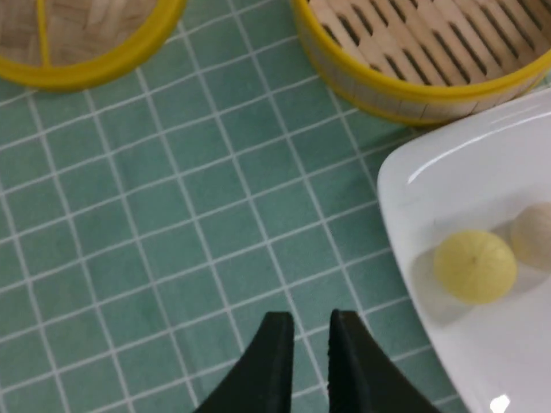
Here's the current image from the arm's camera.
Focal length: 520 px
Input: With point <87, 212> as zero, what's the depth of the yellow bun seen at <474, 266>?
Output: -0.08 m
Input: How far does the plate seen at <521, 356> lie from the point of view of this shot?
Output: 0.36 m
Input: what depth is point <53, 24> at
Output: 0.42 m
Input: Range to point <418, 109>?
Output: 0.37 m
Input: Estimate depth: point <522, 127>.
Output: 0.39 m
